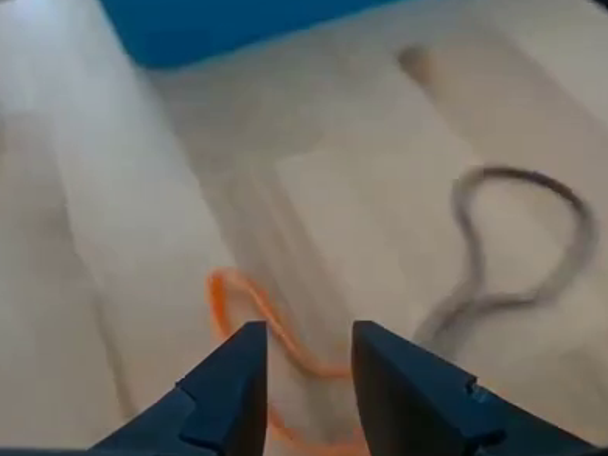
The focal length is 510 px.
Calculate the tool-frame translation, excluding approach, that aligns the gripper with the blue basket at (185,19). The sideways and vertical offset from the gripper's axis to the blue basket at (185,19) is 41 millimeters left and 78 millimeters up.
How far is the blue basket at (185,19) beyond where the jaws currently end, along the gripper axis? Ignoring sideways offset, the blue basket at (185,19) is ahead of the fingertips along the gripper's pointing direction by 120 millimeters.
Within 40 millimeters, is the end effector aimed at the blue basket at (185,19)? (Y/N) N
